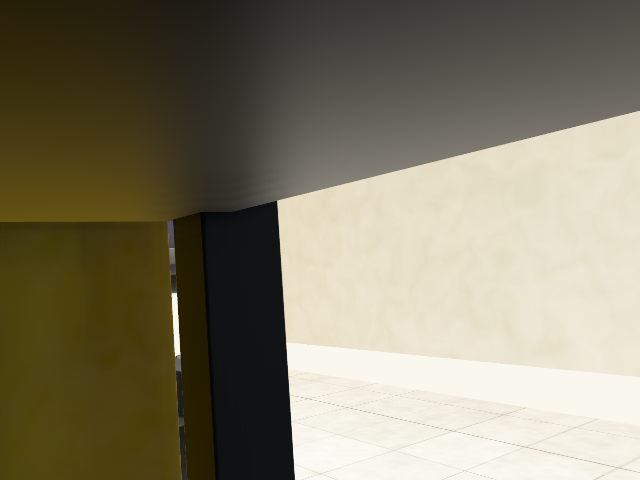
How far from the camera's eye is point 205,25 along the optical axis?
0.09 m

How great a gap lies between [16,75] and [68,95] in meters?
0.01

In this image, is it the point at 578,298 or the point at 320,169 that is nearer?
the point at 320,169

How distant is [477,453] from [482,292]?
299.9 cm

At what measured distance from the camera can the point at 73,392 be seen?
13.86 inches

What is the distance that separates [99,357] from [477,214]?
5.92 m

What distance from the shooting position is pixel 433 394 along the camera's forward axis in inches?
183.48

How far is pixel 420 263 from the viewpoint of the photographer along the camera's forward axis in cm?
665.8

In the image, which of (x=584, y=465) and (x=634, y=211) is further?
(x=634, y=211)

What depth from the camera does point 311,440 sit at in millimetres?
3617

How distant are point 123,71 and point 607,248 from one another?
17.828 ft

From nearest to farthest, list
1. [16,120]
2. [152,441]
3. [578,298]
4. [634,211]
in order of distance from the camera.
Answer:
1. [16,120]
2. [152,441]
3. [634,211]
4. [578,298]

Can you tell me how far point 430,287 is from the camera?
6.55m

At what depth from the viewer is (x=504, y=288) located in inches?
227.71

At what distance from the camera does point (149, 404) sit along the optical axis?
0.38m

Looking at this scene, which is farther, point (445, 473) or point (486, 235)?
point (486, 235)

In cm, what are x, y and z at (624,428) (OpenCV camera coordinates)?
(174.3, 107.9, 343.2)

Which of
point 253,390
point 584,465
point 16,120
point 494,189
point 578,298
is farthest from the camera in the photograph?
point 494,189

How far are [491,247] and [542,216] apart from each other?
0.63m

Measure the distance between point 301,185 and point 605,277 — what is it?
5.31 metres

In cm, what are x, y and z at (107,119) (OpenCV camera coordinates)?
(-4.6, -2.6, 13.1)

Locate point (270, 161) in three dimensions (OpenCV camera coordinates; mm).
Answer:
(-16, -25, 193)

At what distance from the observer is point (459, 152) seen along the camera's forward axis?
0.653 ft
